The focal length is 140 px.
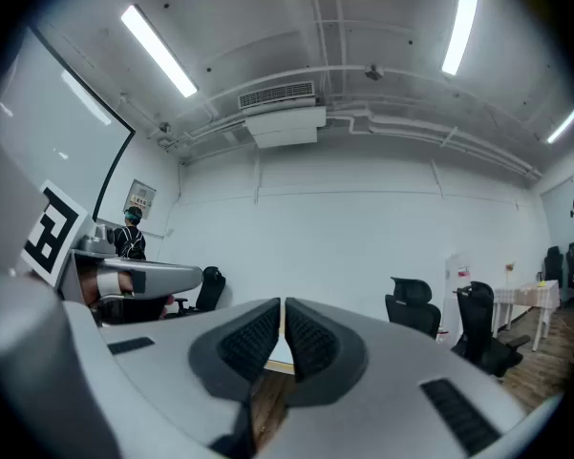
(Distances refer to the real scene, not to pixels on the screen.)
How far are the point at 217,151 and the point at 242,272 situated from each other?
2.093m

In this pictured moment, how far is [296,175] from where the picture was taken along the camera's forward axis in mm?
1865

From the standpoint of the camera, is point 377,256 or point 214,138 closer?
point 377,256

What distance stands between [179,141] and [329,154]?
2.472m

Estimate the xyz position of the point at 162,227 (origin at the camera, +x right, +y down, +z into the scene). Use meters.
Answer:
(-2.168, -0.023, 2.053)

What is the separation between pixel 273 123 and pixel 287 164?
594 mm

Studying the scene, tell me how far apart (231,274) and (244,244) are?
0.415 m

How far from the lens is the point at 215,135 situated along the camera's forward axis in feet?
6.098

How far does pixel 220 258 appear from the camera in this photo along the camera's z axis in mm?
1822

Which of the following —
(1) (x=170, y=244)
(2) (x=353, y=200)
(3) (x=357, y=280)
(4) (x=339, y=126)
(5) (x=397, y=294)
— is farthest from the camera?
(1) (x=170, y=244)

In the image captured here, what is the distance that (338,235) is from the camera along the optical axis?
155.3 centimetres

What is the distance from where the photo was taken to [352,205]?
1592 millimetres

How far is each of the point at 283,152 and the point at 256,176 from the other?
1.831 ft

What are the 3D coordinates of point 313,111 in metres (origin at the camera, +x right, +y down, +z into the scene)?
(0.301, -1.308, 1.310)

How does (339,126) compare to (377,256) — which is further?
(339,126)

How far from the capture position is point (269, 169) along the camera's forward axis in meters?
1.992

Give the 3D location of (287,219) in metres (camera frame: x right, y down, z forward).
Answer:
(0.000, -0.115, 1.736)

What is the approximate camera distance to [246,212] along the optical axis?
189.4cm

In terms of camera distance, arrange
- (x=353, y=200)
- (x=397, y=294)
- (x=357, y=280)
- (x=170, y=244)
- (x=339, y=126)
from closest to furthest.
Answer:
(x=397, y=294)
(x=357, y=280)
(x=353, y=200)
(x=339, y=126)
(x=170, y=244)

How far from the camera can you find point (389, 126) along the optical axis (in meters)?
1.252

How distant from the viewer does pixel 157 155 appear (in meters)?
1.831

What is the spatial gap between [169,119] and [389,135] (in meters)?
3.349
